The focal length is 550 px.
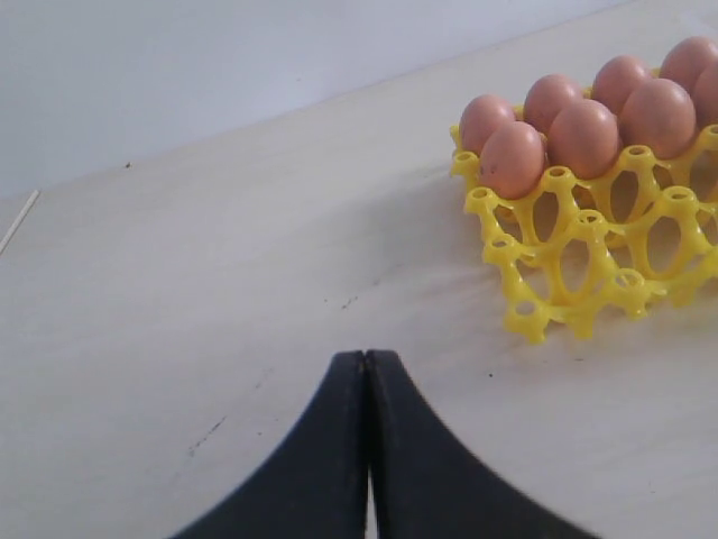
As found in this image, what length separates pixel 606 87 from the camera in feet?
1.25

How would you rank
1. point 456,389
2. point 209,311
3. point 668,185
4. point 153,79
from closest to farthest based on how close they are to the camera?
1. point 456,389
2. point 668,185
3. point 209,311
4. point 153,79

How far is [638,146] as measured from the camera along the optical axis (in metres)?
0.34

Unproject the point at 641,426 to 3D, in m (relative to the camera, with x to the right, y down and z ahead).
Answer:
(0.131, 0.084, 0.257)

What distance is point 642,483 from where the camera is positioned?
23.8 centimetres

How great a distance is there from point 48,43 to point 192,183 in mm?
205

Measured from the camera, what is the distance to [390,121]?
0.57 m

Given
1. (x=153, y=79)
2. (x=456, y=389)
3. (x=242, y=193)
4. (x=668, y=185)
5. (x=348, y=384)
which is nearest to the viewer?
(x=348, y=384)

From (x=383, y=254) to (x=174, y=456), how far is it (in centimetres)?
18.7

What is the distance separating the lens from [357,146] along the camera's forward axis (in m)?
0.55

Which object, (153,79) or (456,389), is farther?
(153,79)

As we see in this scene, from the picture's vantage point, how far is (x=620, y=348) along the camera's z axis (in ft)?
0.95

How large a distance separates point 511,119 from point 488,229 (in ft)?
0.30

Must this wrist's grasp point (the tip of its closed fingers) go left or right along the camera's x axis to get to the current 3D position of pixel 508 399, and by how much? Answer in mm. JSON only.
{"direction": "right", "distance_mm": 76}

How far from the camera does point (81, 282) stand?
0.48m

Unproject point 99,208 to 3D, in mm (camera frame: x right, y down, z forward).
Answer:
(-269, -38, 581)

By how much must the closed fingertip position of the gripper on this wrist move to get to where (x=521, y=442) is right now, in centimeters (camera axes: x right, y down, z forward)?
(7.6, 6.2, 14.4)

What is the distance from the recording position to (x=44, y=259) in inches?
20.62

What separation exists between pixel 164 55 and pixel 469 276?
42.9 cm

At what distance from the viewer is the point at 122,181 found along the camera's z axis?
2.035ft

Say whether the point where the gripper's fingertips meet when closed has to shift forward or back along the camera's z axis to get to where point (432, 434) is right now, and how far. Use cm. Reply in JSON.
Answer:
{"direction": "back", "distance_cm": 3.7}

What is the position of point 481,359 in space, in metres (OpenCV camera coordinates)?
(0.069, 0.064, 0.306)

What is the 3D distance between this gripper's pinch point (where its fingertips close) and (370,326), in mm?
228

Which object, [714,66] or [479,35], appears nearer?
[714,66]

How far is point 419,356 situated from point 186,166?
15.47 inches

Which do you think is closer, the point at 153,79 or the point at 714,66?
the point at 714,66

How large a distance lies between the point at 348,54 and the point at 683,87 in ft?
1.21
